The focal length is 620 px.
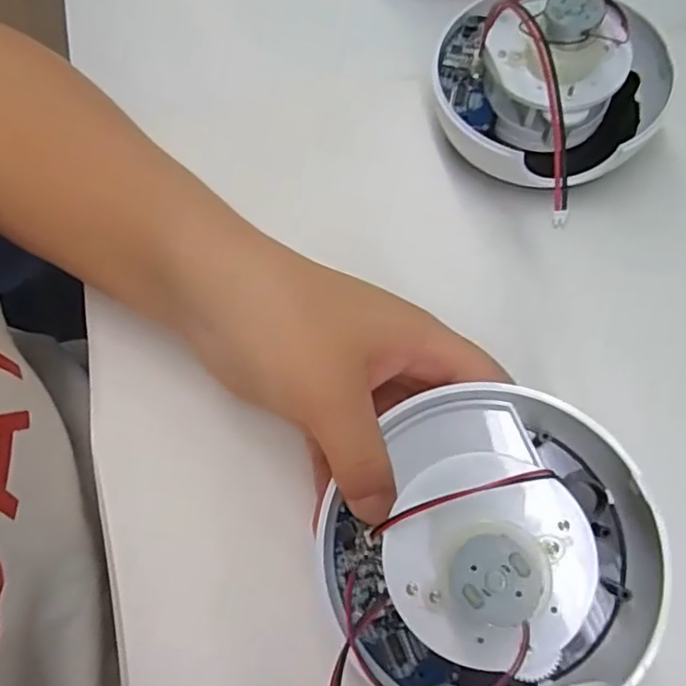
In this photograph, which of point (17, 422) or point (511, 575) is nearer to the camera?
point (511, 575)

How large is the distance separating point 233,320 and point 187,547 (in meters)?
0.102

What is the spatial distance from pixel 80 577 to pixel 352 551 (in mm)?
118

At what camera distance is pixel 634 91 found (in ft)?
1.008

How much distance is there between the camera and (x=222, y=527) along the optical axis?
25.0 centimetres

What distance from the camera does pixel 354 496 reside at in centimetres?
20.8

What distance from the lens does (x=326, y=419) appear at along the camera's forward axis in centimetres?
19.9

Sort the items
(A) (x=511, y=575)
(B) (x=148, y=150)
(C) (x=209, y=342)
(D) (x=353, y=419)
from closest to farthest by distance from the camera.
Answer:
(A) (x=511, y=575)
(D) (x=353, y=419)
(C) (x=209, y=342)
(B) (x=148, y=150)

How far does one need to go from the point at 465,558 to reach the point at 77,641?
0.175m

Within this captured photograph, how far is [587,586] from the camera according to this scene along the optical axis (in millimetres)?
185

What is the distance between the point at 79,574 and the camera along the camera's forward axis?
0.248 metres

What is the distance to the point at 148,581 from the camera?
24.1 cm

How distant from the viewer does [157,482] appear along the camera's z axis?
0.255 m

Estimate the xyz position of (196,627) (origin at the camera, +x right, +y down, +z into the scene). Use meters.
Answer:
(-0.057, 0.111, 0.238)

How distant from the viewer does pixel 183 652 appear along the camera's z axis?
0.766ft

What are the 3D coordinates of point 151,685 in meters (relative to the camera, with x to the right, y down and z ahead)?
(-0.071, 0.127, 0.226)

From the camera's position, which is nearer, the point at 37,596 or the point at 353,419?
the point at 353,419

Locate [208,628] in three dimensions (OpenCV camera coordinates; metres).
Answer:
(-0.053, 0.111, 0.238)

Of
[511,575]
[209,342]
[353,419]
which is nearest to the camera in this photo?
[511,575]

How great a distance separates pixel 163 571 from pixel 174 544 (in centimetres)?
1.1

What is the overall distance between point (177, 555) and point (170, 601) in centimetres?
1.7

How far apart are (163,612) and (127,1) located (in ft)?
1.634

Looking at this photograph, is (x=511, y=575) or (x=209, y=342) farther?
(x=209, y=342)
